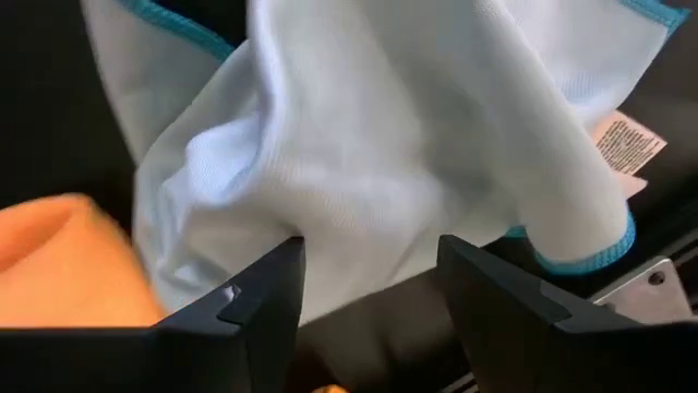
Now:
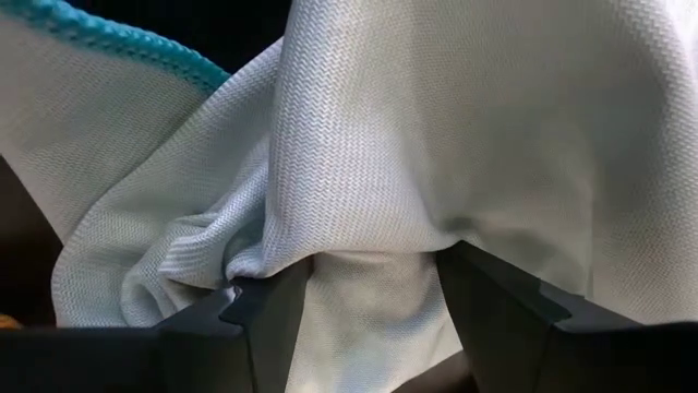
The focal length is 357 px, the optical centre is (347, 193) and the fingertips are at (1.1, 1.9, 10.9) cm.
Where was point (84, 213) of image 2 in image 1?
[149, 147]
